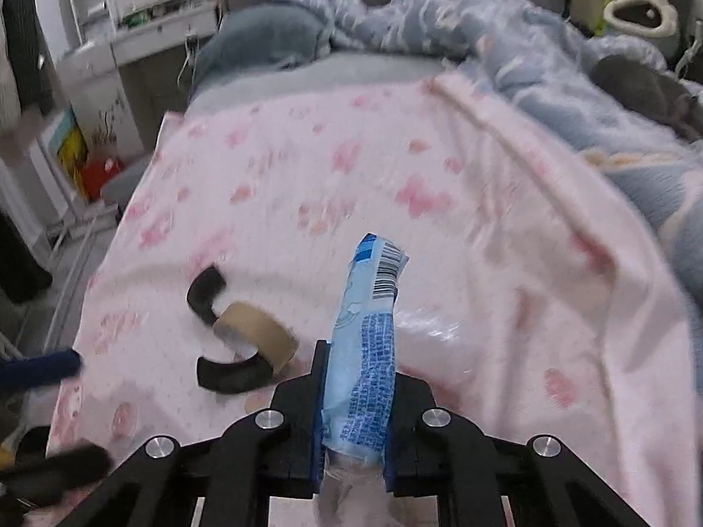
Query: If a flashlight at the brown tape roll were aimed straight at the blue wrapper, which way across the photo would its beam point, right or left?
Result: right
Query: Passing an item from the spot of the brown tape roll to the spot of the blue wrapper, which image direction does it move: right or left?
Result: right
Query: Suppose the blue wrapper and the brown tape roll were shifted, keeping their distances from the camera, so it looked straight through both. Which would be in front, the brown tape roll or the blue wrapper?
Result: the blue wrapper
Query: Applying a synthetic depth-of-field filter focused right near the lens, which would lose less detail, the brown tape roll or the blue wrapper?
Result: the blue wrapper
